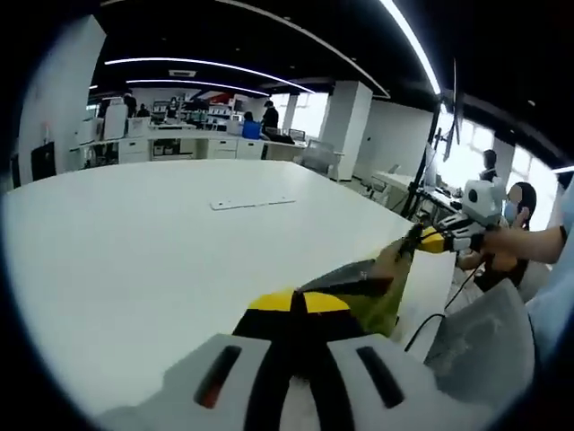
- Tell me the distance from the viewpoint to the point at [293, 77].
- It's 4.601 metres away.
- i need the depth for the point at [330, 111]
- It's about 4.264 metres away.
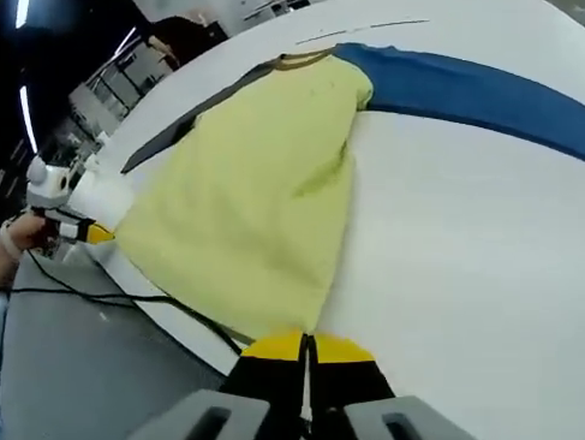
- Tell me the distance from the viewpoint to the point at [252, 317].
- It's 0.152 metres away.
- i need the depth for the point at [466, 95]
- It's about 0.174 metres away.
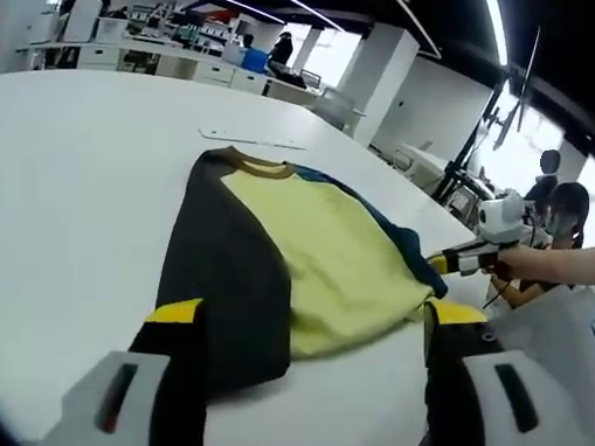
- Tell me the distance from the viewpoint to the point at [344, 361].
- It's 0.198 metres away.
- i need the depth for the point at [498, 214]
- It's about 0.279 metres away.
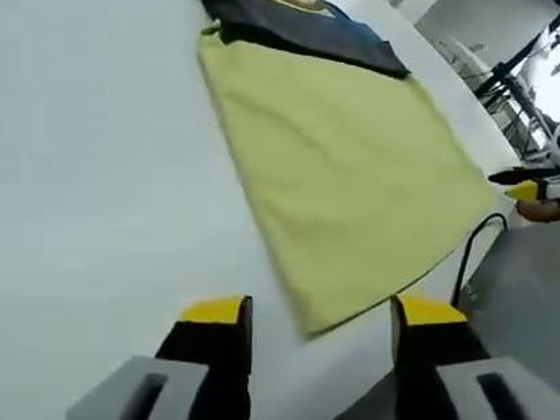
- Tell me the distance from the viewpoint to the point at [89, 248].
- It's 0.108 metres away.
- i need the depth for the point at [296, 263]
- It's about 0.154 metres away.
